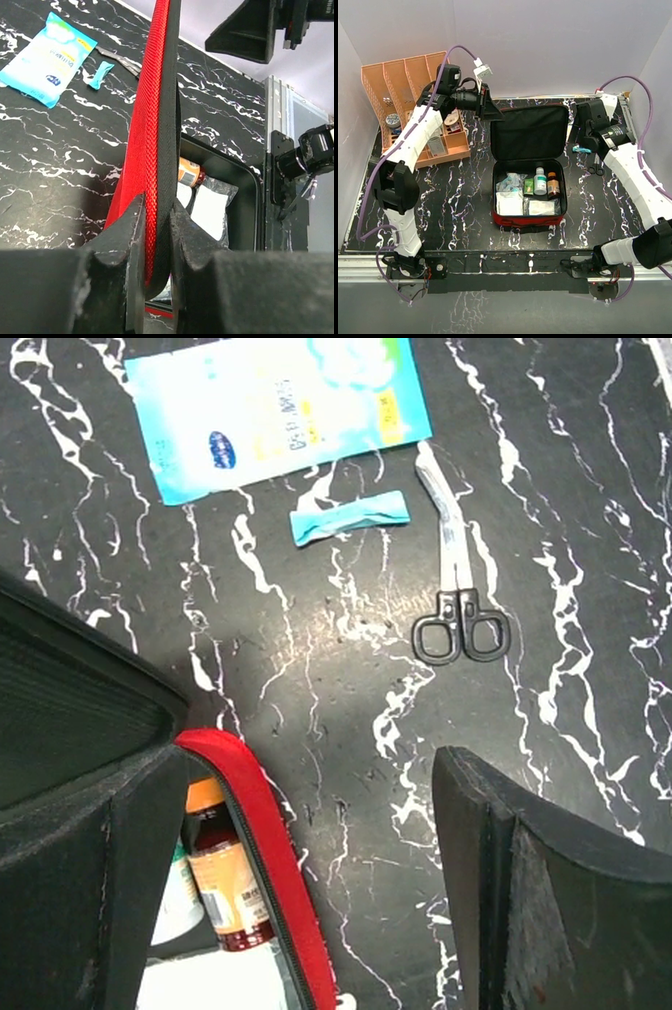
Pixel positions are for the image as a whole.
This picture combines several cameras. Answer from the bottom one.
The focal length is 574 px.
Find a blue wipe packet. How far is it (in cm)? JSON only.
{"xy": [280, 411], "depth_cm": 35.3}
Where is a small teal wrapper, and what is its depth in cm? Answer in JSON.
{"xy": [349, 516], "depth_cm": 36.1}
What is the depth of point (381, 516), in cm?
36.0
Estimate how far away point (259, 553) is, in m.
0.370
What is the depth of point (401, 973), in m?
0.377
